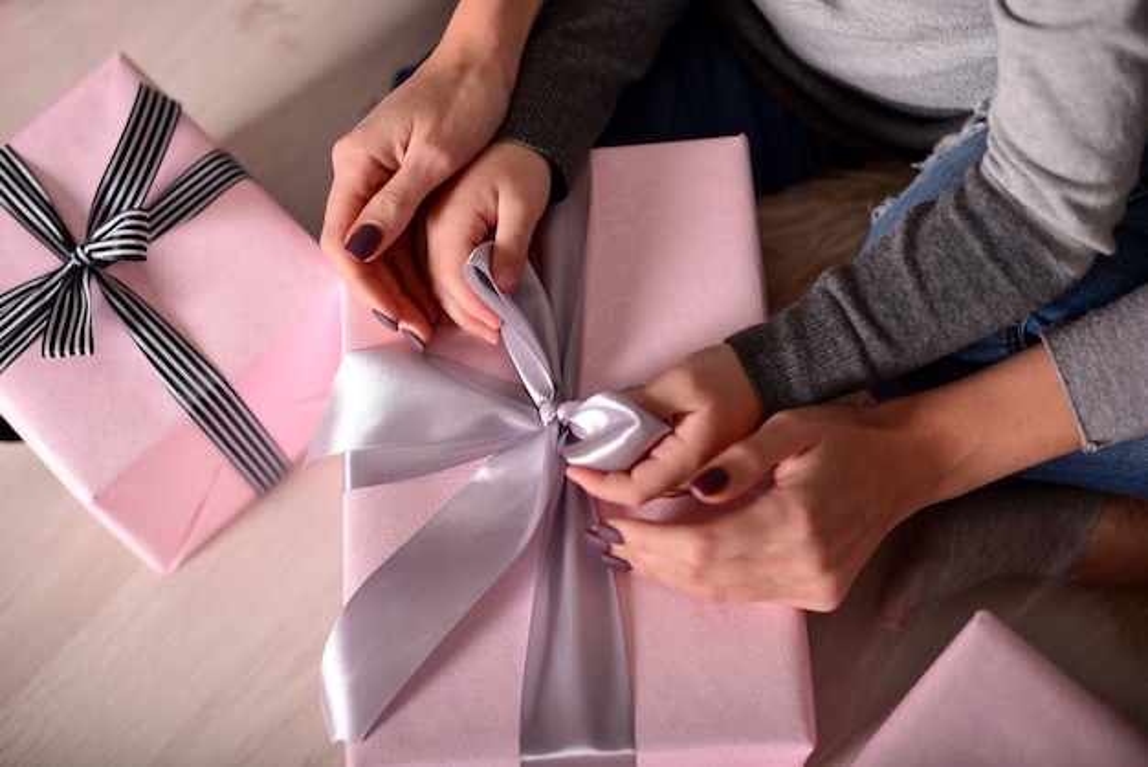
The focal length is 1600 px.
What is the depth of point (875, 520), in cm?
96.0
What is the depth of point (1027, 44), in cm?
88.3
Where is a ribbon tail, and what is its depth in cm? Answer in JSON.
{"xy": [435, 582], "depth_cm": 94.6}
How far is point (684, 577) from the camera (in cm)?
91.9
